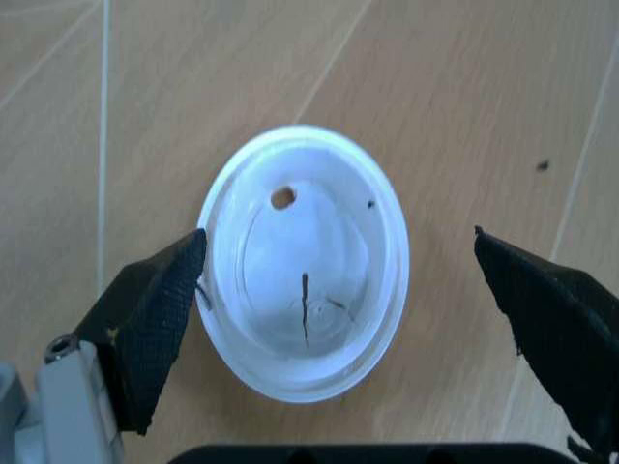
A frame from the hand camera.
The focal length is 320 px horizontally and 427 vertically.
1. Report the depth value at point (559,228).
Close to 16.0 cm.
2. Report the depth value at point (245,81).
Close to 18.0 cm.
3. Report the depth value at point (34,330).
Close to 14.2 cm.
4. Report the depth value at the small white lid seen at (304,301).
Close to 14.7 cm.
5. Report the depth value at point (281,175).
Close to 15.9 cm.
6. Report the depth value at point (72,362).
Close to 6.3 cm.
